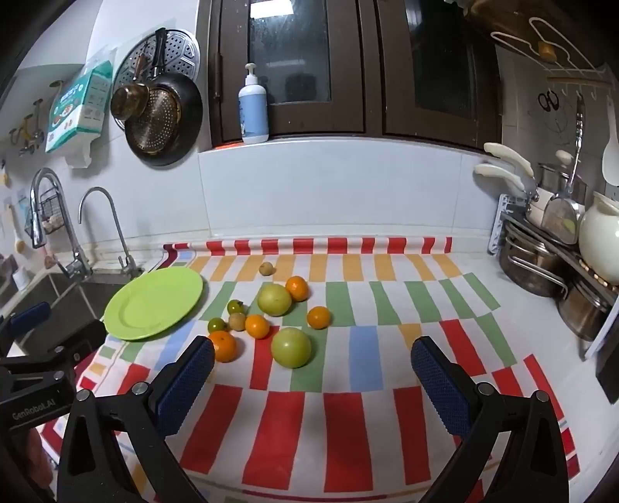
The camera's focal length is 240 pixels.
> Can you tell if pixel (196, 350) is more than 0.17 metres away from the camera?
No
> Please give distance of the large pale green fruit at (291, 346) from the plate at (155, 304). Give it in meters.
0.295 metres
> How far does the plate at (155, 304) lie from the point of view of this shot (meters)?
0.373 metres
> the large pale green fruit at (291, 346) vs pixel (376, 138), which is further away
Pixel (376, 138)
> What distance is pixel (117, 187) from the camera at (meters)?
0.469 metres
> How far are pixel (155, 100) and pixel (196, 350) from each other (meters)?
0.537 metres
> the camera and pixel (203, 89) less than 0.2 metres apart?
No
> distance from camera to pixel (433, 288) (meters)?
0.401 metres
